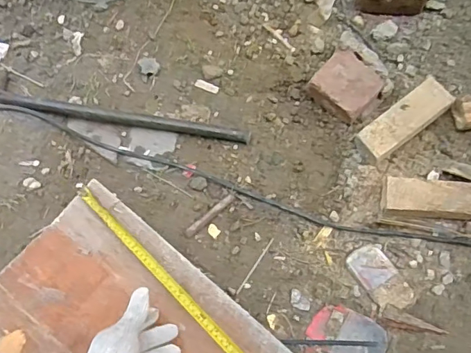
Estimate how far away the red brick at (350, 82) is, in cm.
80.6
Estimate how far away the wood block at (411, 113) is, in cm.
78.1
